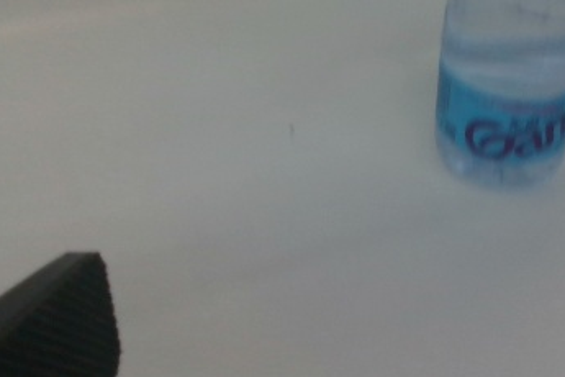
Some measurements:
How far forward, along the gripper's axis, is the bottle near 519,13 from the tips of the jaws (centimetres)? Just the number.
18.8
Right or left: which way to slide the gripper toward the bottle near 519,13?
right
